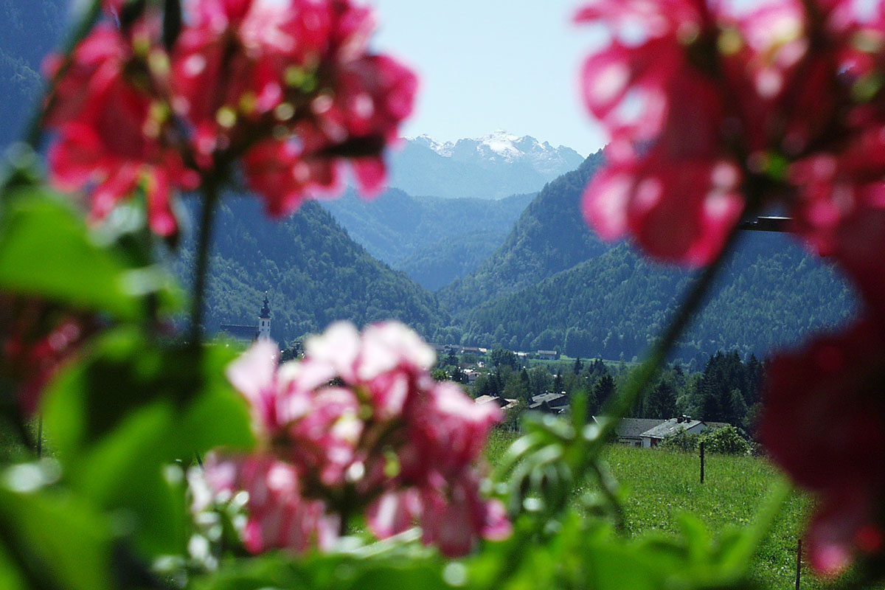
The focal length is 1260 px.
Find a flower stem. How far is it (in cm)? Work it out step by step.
Location: (203, 260)
Opposite edges: (194, 345), (212, 178)
Size in the image = √((212 - 194)² + (345 - 178)²) = 168 px
Actual size ≈ 5.2 cm
Depth = focal length · actual size / size in the image = 1260 · 5.2 / 168 = 39.0 cm
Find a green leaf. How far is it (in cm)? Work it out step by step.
Location: (142, 427)
Opposite edges: (119, 528), (160, 344)
Size in the image = √((160 - 119)² + (528 - 344)²) = 189 px
Actual size ≈ 5.8 cm
Depth = focal length · actual size / size in the image = 1260 · 5.8 / 189 = 38.7 cm
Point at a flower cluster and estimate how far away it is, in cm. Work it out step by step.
Location: (358, 444)
Opposite edges: (209, 455), (478, 468)
Size in the image = √((478 - 209)² + (468 - 455)²) = 269 px
Actual size ≈ 8.5 cm
Depth = focal length · actual size / size in the image = 1260 · 8.5 / 269 = 39.8 cm
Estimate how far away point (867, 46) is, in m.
0.392
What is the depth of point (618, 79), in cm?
39.3
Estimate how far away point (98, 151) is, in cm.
39.5
